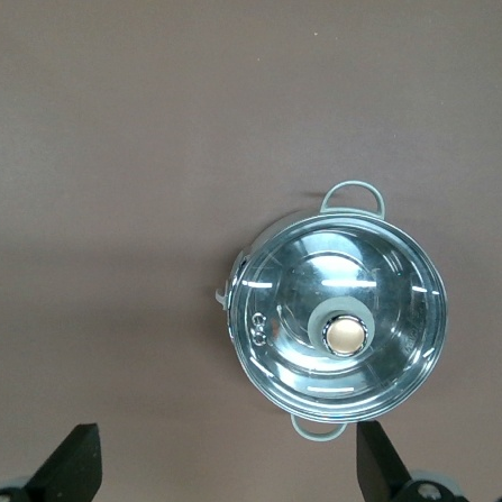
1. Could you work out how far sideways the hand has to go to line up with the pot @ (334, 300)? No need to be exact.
9 cm to the right
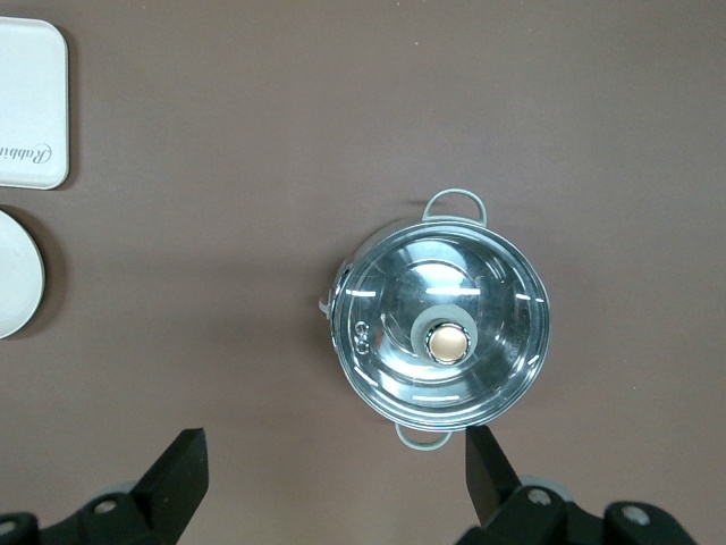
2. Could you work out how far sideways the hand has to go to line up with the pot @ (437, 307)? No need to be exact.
9 cm to the right
